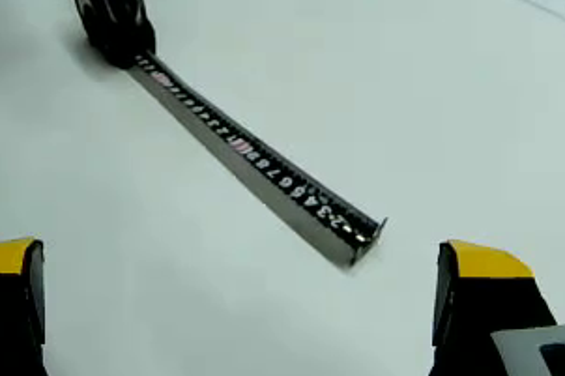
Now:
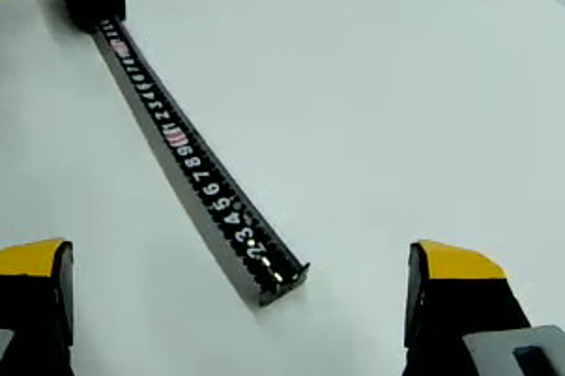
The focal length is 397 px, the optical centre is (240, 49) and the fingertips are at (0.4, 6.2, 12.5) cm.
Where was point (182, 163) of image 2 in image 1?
[255, 166]
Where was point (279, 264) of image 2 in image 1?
[359, 228]
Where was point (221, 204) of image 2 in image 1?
[298, 192]
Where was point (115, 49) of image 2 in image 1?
[157, 80]
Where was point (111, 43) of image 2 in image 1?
[152, 76]
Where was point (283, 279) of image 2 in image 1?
[364, 239]
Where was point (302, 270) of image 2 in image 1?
[378, 227]
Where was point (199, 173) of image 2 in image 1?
[271, 171]
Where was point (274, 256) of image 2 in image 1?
[353, 222]
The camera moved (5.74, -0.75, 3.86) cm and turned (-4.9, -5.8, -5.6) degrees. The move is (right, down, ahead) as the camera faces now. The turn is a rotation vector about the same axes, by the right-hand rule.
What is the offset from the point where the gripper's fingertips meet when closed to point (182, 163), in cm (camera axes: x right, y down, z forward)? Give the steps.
In image 1: (255, 166)
Lens distortion: small
With the camera's turn undone = (255, 166) rotated by (4.9, 5.8, 5.6) degrees = (285, 134)
Parallax in x = 285 - 182 = 103 px
Pixels from centre = 285 - 240 = 45 px
Depth = (focal length * move right - pixels from centre * move ahead) / parallax = (397 * 5.74 - 45 * 3.86) / 103 = (2278.78 - 173.7) / 103 = 2105.08 / 103 = 20.4 cm
Right of the camera: about -3.1 cm
Down from the camera: about 6.1 cm
Offset = (right, down, depth) - fingertips = (-3.1, 6.1, 20.4) - (0.4, 6.2, 12.5) = (-3.5, -0.1, 7.9) cm
Between the fingers? no
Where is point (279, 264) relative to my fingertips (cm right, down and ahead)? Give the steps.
In image 1: (359, 228)
Lens distortion: too large to triangulate
Depth: about 15.3 cm
Right of the camera: about 1.7 cm
Down from the camera: about 9.3 cm
Offset = (right, down, depth) - fingertips = (1.7, 9.3, 15.3) - (0.4, 6.2, 12.5) = (1.3, 3.1, 2.8) cm
Between the fingers? no
